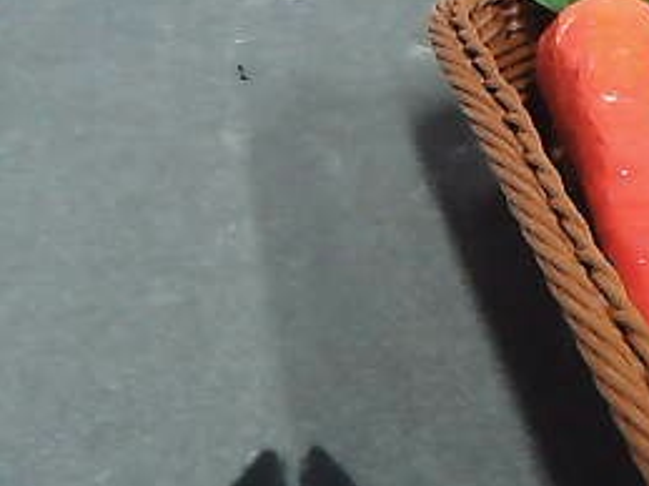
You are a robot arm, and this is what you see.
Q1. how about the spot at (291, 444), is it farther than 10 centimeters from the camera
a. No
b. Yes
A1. b. Yes

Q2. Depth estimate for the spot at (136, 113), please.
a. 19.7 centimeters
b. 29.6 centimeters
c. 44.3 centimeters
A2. c. 44.3 centimeters

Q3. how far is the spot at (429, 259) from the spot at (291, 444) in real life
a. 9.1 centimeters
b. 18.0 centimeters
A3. a. 9.1 centimeters

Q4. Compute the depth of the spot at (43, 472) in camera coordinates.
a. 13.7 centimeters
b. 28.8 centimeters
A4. b. 28.8 centimeters

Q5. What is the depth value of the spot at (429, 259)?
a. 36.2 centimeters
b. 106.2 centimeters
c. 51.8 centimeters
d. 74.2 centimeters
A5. a. 36.2 centimeters

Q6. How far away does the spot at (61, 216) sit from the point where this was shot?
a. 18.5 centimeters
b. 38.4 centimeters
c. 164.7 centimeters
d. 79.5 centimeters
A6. b. 38.4 centimeters

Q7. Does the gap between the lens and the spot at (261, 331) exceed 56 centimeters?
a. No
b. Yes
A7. a. No

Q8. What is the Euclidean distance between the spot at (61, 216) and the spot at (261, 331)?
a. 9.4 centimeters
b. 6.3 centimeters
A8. a. 9.4 centimeters

